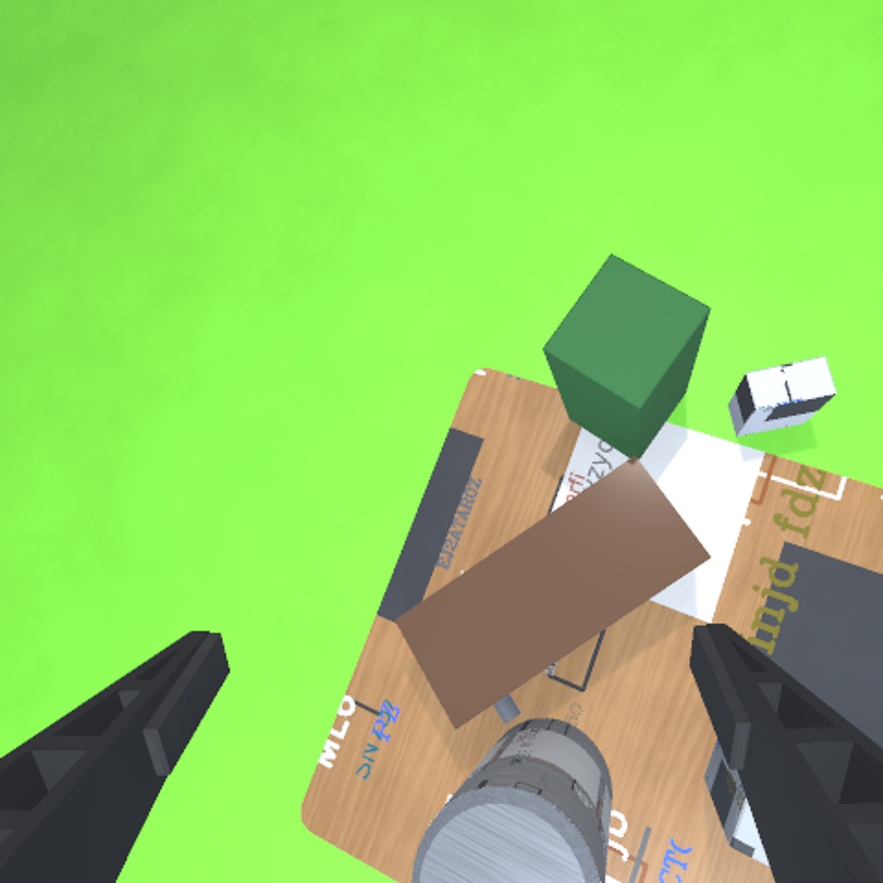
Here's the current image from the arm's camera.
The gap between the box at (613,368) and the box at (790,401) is 2.3 centimetres.
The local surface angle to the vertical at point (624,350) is 90°.
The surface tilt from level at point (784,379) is 0°.
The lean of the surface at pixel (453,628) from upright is 90°.
